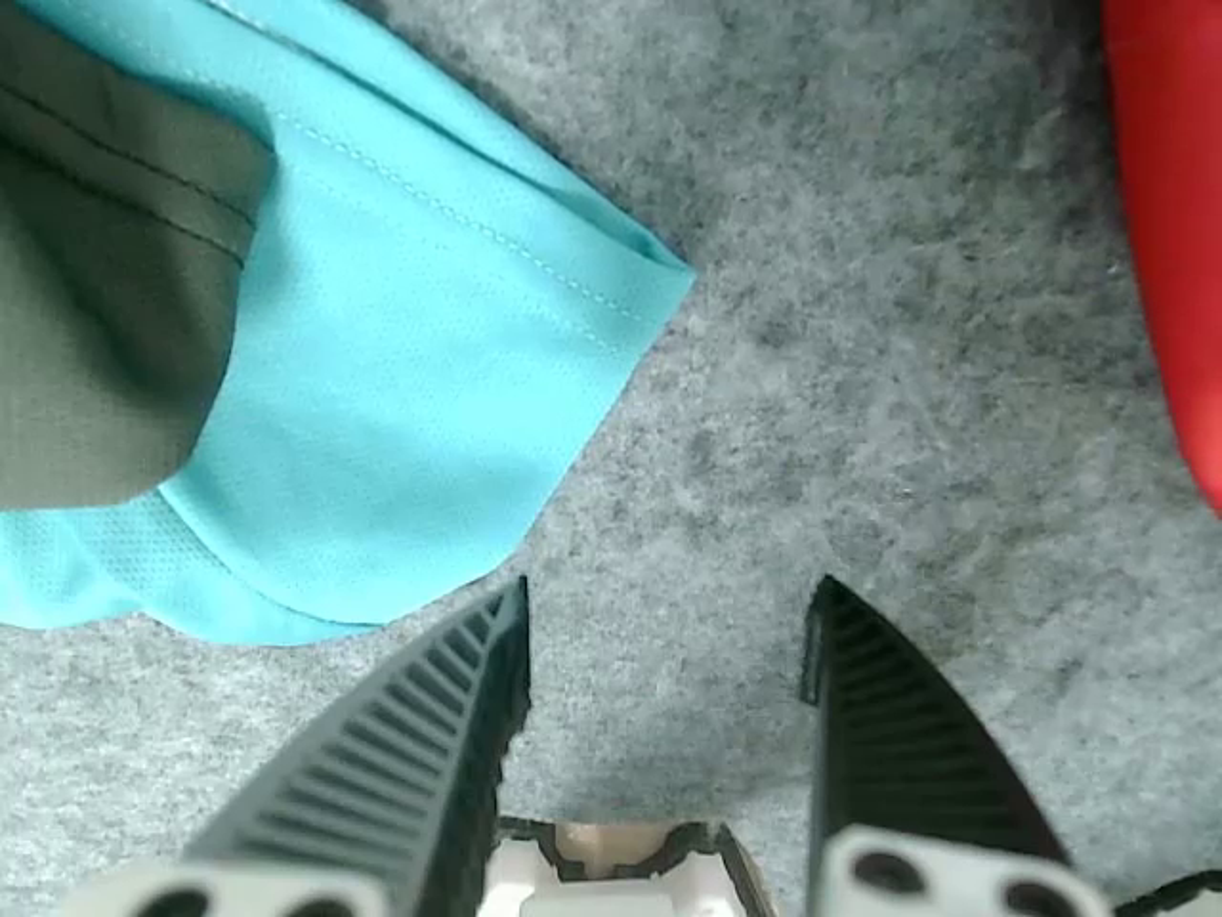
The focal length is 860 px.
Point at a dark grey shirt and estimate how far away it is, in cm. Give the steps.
Pixel: (105, 325)
Endpoints: (136, 81), (136, 493)
Size in the image = 493 - 81 = 412 px
Real size ≈ 6.0 cm
Depth = focal length × real size / size in the image = 860 × 6.0 / 412 = 12.5 cm
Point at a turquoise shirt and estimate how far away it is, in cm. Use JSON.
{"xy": [384, 365], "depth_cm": 15.5}
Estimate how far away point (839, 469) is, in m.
0.180
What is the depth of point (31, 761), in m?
0.221
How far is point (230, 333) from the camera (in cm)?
13.4
